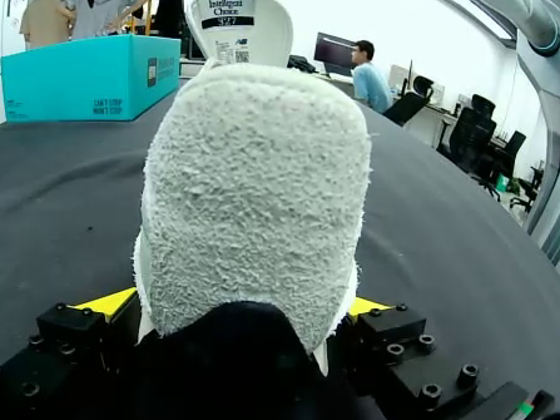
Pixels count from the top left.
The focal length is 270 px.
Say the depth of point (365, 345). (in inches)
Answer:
2.8
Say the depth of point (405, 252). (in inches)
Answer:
8.1
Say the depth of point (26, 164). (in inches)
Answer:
7.5
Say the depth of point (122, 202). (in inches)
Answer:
7.2
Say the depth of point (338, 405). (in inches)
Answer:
3.8
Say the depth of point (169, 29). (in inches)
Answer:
69.2
